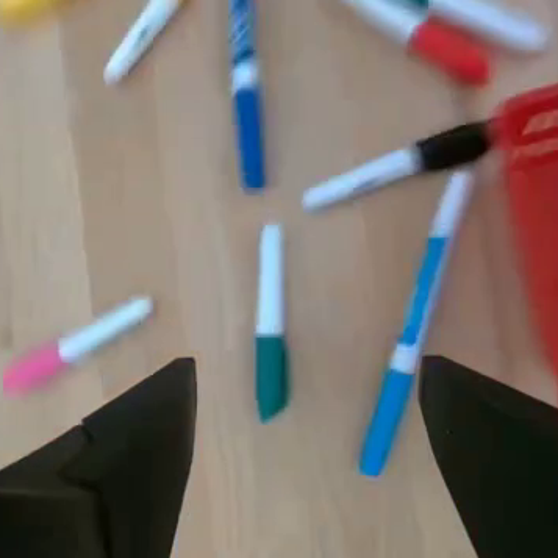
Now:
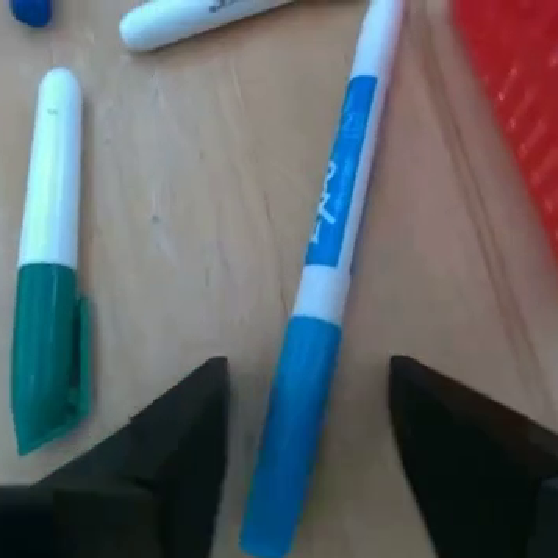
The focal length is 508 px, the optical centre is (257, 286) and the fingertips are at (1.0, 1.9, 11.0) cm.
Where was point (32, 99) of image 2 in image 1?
[255, 238]
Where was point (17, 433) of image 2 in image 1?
[261, 414]
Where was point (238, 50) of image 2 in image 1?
[372, 200]
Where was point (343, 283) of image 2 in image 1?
[416, 353]
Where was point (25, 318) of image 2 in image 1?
[262, 361]
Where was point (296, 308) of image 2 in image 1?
[391, 364]
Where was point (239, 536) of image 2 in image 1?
[359, 465]
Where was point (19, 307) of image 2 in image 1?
[258, 356]
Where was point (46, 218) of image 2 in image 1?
[269, 312]
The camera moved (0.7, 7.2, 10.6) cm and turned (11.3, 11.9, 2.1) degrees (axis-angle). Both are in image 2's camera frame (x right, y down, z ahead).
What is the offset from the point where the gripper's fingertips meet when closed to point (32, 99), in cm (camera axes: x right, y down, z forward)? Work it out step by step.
Match in image 1: (255, 238)
Lens distortion: small
Without the rotation = (255, 238) rotated by (-11.3, -11.9, -2.1) degrees = (148, 341)
Shift in y = 341 - 99 = 242 px
Pixels from centre = 341 - 286 = 55 px
Depth = (focal length × move down - pixels from centre × move ahead) / shift = (508 × 7.2 - 55 × 10.6) / 242 = (3657.6 - 583) / 242 = 3074.6 / 242 = 12.7 cm
Right of the camera = (x - centre x) × depth / focal length = (32 - 257) × 12.7 / 508 = -5.6 cm
Down from the camera = (y - centre y) × depth / focal length = (99 - 286) × 12.7 / 508 = -4.7 cm
From the fingertips = (right, down, depth) - fingertips = (-5.6, -4.7, 12.7) - (1.0, 1.9, 11.0) = (-6.6, -6.6, 1.7) cm
Between the fingers? no
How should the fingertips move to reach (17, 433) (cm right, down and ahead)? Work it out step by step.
Match in image 1: (261, 414)
Lens distortion: small
Without the rotation = (261, 414) rotated by (-11.3, -11.9, -2.1) degrees = (157, 534)
Shift in x = 157 - 17 = 140 px
Pixels from centre = 157 - 257 = -100 px
Depth = (focal length × move right - pixels from centre × move ahead) / shift = (508 × 0.7 - (-100) × 10.6) / 140 = (355.6 - (-1060)) / 140 = 1415.6 / 140 = 10.1 cm
Right of the camera = (x - centre x) × depth / focal length = (17 - 257) × 10.1 / 508 = -4.8 cm
Down from the camera = (y - centre y) × depth / focal length = (433 - 286) × 10.1 / 508 = 2.9 cm
From the fingertips = (right, down, depth) - fingertips = (-4.8, 2.9, 10.1) - (1.0, 1.9, 11.0) = (-5.8, 1.0, -0.9) cm
Between the fingers? no
